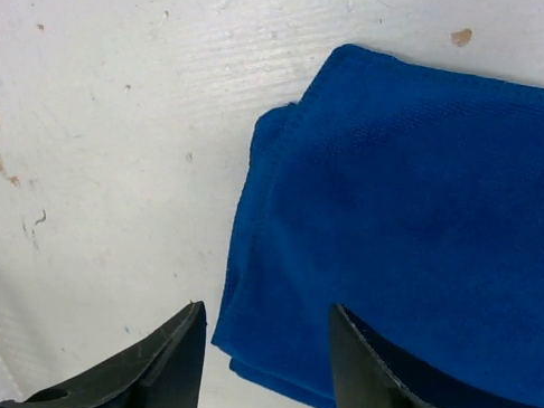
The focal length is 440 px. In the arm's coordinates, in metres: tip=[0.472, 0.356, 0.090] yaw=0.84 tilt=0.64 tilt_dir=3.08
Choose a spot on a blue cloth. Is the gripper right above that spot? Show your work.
Blue cloth: pixel (438, 202)
Where the gripper would land: (325, 251)
Offset right in the image ≈ 0.046 m
Offset up in the image ≈ 0.028 m
Image right, in the arm's axes = (cos(yaw), sin(yaw)) = (cos(0.84), sin(0.84)) = (0.667, 0.745)
Image up, in the arm's axes = (-sin(yaw), cos(yaw)) = (-0.745, 0.667)
Move = offset right × image right + offset up × image up = 0.046 × (0.667, 0.745) + 0.028 × (-0.745, 0.667) = (0.010, 0.053) m
Goal = tip + move = (0.472, 0.356) + (0.010, 0.053) = (0.482, 0.409) m
Distance to move = √(0.010² + 0.053²) = 0.054 m
Lined up (within 0.02 m)? 0.054 ≥ 0.02, so no
